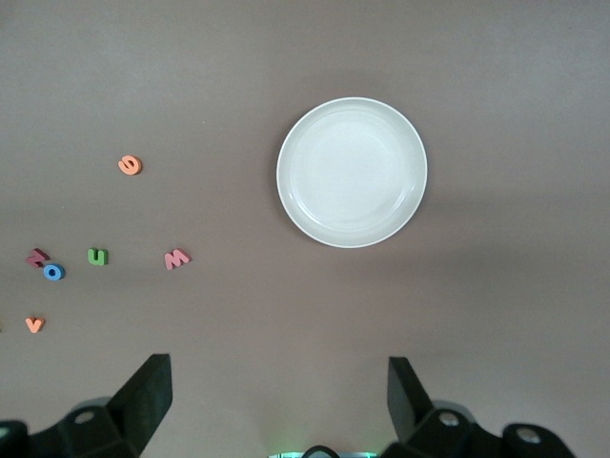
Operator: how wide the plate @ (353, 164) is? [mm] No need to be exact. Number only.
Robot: 197
